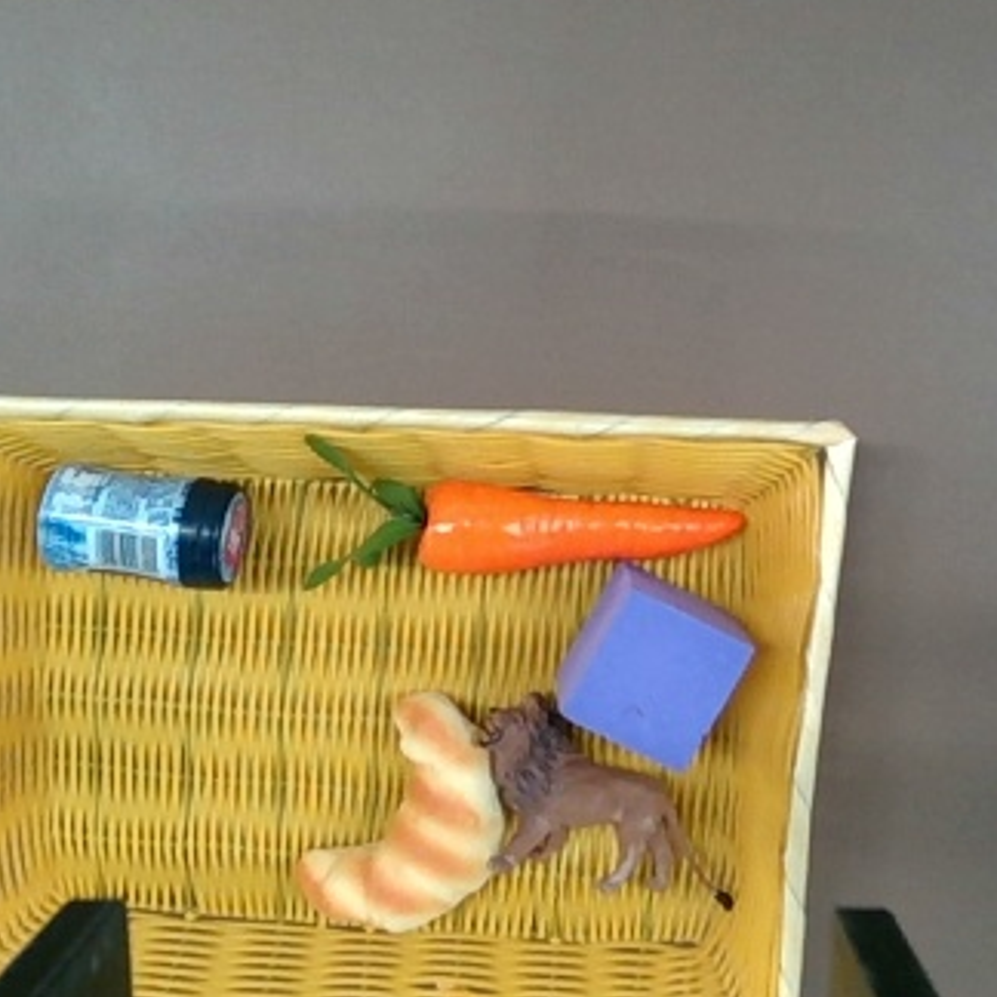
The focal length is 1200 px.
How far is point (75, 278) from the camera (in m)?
0.54
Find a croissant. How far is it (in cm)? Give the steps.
Pixel: (410, 878)
Edge pixels: (359, 924), (476, 735)
Apparent span = √((476 - 359)² + (924 - 735)²) = 222 px
Actual span ≈ 10.3 cm
Distance from the camera = focal length × actual span / apparent span = 1200 × 10.3 / 222 = 55.7 cm
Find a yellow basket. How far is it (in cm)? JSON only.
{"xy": [127, 740], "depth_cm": 56.5}
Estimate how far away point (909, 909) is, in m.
0.57
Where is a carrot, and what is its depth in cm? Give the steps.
Pixel: (478, 527)
Edge pixels: (390, 512), (744, 520)
Apparent span = √((744 - 390)² + (520 - 512)²) = 354 px
Actual span ≈ 15.6 cm
Distance from the camera = focal length × actual span / apparent span = 1200 × 15.6 / 354 = 52.9 cm
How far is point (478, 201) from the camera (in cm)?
53.2
